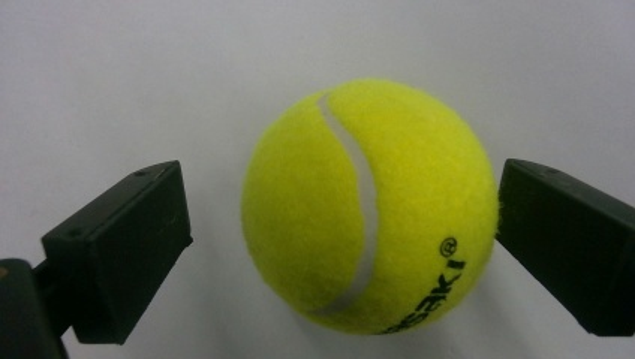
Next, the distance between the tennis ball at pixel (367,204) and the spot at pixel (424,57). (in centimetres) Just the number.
9.0
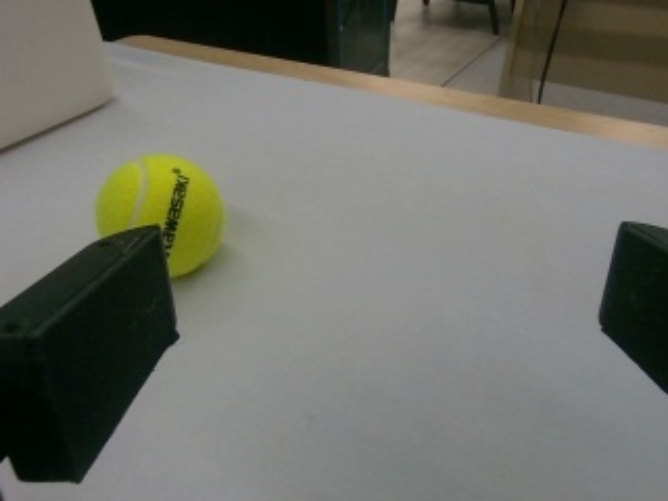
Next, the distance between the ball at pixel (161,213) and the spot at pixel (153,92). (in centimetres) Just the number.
31.3
